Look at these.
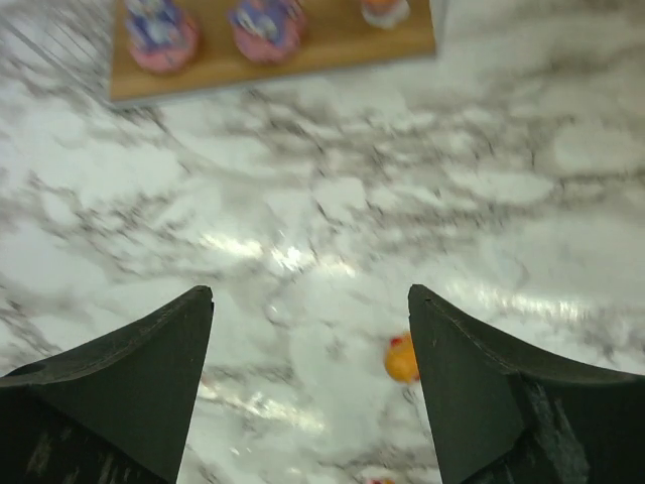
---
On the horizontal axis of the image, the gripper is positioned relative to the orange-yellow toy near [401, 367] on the left.
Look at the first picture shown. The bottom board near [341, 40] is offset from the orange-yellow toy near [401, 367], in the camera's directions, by 1.3 in left, 9.6 in up and 3.5 in forward.
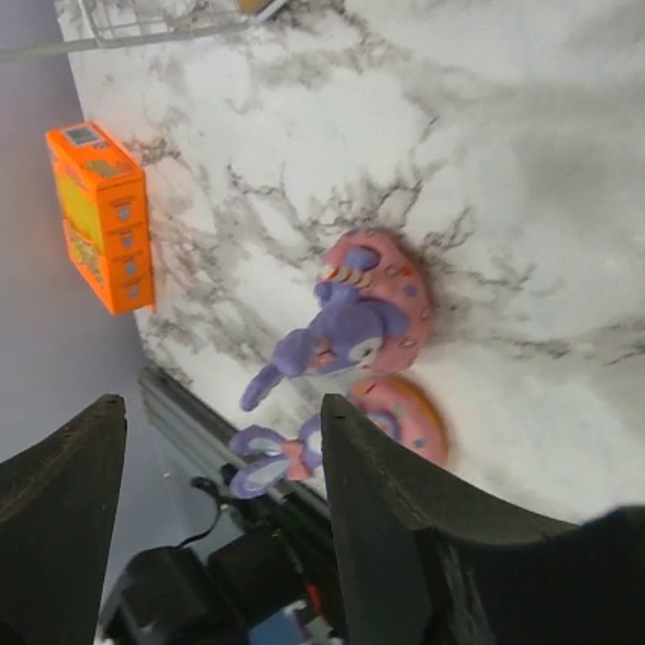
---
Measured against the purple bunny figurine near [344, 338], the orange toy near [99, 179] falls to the left in the image.
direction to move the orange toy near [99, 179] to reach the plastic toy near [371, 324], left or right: right
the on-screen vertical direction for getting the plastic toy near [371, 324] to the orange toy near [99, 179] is up
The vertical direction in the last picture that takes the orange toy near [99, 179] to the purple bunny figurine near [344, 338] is down.
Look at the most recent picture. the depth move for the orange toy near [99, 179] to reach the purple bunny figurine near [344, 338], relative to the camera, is closer
